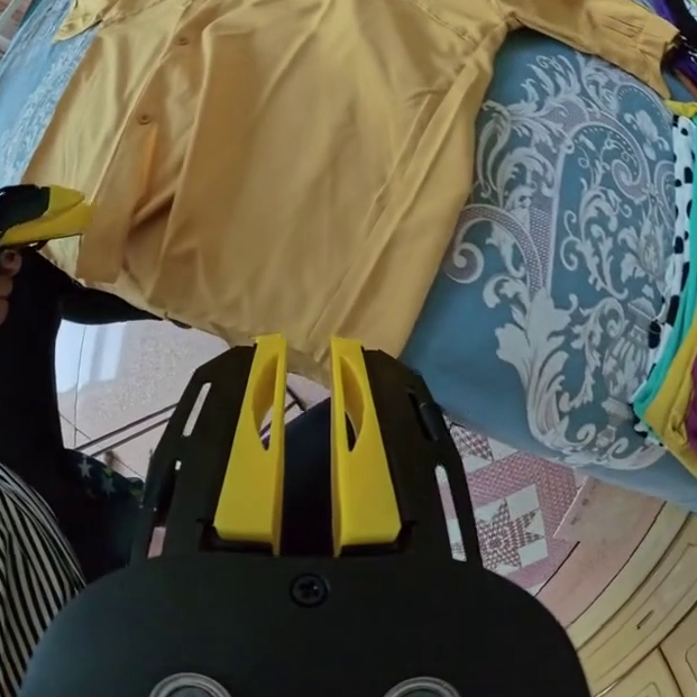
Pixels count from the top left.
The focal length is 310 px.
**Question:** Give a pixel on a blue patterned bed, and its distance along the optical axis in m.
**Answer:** [553, 249], 0.225 m

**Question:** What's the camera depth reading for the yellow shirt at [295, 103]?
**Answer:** Approx. 0.237 m.

